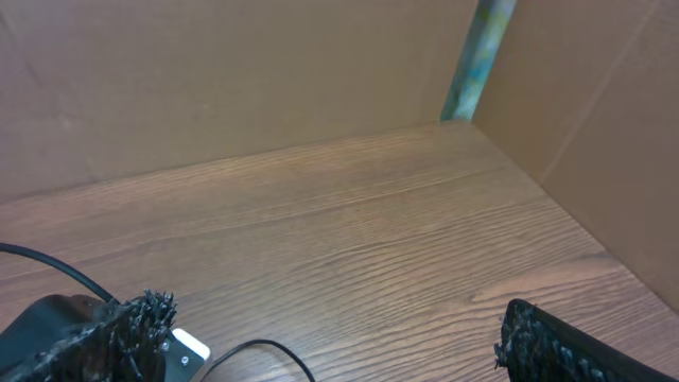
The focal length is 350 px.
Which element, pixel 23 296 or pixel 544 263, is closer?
pixel 23 296

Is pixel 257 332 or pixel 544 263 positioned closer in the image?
pixel 257 332

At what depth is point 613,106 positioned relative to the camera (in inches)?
18.89

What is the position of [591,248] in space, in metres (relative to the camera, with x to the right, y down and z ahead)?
(0.390, 0.091, 0.522)

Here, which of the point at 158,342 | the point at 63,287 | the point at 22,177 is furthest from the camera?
the point at 22,177

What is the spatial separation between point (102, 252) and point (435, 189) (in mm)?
520

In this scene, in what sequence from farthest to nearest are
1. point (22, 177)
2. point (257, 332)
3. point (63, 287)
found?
point (22, 177)
point (63, 287)
point (257, 332)

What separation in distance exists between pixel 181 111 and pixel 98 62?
124 millimetres

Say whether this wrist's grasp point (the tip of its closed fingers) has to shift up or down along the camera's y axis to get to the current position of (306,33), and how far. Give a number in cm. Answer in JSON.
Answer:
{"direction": "up", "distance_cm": 27.5}

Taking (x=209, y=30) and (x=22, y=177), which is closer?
(x=209, y=30)

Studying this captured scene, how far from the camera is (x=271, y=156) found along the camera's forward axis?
639mm

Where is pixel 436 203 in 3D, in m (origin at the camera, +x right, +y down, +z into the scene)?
(0.167, 0.023, 0.575)

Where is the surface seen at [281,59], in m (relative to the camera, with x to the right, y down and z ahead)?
(-0.087, -0.204, 0.544)

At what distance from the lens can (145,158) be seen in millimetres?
577

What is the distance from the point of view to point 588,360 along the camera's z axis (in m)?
0.064

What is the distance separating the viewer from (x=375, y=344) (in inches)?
15.99

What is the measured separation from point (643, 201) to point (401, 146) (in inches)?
14.75

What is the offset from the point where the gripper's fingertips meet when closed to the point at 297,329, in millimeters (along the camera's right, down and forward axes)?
(-47, 134, 319)

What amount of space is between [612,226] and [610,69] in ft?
0.745

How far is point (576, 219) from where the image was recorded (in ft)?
1.844

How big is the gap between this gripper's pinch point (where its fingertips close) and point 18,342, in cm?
16.6

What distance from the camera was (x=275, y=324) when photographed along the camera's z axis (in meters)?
0.418

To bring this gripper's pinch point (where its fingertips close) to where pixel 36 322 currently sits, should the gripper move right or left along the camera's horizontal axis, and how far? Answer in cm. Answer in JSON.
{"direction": "left", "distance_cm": 14.4}

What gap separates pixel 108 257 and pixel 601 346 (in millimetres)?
550

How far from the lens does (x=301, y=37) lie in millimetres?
531

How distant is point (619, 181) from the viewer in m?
0.491

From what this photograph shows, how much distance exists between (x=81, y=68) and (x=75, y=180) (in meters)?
0.198
